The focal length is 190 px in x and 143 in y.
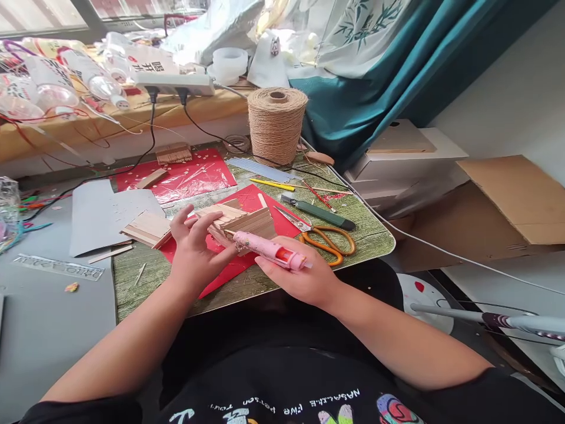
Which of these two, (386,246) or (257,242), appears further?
(386,246)

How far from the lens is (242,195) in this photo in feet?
1.541

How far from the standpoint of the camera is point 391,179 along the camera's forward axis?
77.4 cm

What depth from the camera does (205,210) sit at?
0.315m

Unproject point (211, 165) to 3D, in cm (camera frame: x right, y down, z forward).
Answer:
(-20.7, -17.7, 52.5)

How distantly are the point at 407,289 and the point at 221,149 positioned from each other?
121.3 cm

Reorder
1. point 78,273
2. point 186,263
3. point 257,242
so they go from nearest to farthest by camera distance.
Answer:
point 257,242, point 186,263, point 78,273

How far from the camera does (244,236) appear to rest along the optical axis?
0.240 m

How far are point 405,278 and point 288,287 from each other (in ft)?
3.567

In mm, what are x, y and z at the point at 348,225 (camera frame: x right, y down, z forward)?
(145, 41, 431)

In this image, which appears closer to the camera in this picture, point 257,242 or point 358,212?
point 257,242

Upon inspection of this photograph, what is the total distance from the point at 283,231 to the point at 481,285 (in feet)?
3.302

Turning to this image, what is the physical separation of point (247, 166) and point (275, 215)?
223 mm

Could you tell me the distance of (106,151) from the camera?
1.653 ft

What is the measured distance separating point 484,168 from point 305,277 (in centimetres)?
83.3

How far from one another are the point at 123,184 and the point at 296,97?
509 millimetres

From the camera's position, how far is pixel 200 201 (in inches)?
17.62

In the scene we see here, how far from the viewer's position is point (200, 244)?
0.261 metres

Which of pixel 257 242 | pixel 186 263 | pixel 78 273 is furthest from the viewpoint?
pixel 78 273

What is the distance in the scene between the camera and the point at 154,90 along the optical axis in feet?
1.307

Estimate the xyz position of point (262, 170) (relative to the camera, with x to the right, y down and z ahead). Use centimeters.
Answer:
(-6.0, -15.2, 52.3)

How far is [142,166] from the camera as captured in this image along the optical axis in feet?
1.660

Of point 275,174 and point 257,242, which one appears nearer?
point 257,242
